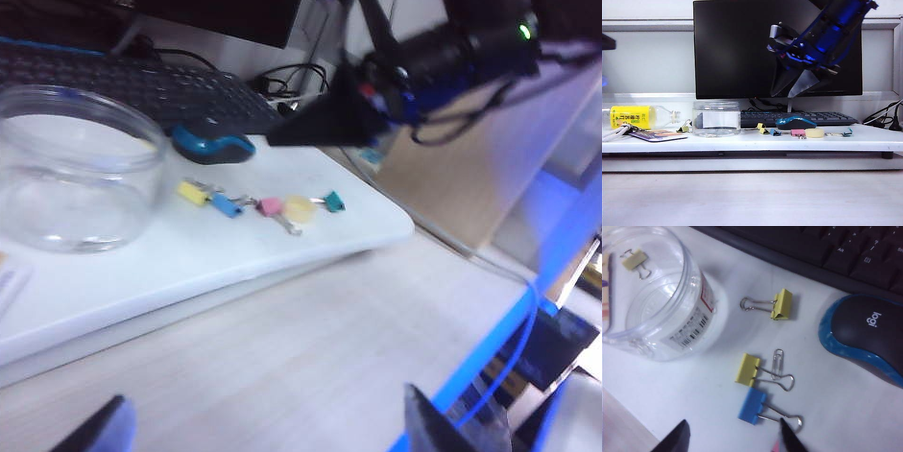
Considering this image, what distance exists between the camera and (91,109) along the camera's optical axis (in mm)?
316

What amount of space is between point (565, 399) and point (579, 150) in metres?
0.37

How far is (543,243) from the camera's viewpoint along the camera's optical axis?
0.67 metres

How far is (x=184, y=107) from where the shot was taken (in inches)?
19.30

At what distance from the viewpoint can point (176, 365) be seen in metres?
0.30

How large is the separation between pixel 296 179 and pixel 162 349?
0.26 meters

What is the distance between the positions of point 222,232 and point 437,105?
0.627ft

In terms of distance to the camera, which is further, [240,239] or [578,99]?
[578,99]

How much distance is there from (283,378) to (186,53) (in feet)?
1.82

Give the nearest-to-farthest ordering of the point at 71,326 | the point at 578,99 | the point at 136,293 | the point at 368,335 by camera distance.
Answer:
the point at 71,326, the point at 136,293, the point at 368,335, the point at 578,99

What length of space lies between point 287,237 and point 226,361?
120 mm

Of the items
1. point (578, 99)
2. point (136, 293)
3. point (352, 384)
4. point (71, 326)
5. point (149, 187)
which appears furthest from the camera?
point (578, 99)

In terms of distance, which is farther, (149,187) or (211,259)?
(211,259)

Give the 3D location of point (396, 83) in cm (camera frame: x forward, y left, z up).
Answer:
(29.3, -6.4, 9.6)

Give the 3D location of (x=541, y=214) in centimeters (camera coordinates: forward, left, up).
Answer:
(66.5, -36.8, 1.8)

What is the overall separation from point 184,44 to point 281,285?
46.9 cm

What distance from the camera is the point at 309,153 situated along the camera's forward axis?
59.4 centimetres

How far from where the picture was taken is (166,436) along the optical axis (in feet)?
0.85

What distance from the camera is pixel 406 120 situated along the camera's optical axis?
0.31m

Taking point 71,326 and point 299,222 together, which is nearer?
point 71,326

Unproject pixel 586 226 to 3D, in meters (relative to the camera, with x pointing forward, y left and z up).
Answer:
(0.630, -0.416, -0.001)

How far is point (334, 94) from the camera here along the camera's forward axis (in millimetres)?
314

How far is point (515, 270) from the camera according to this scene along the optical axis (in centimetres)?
66.5
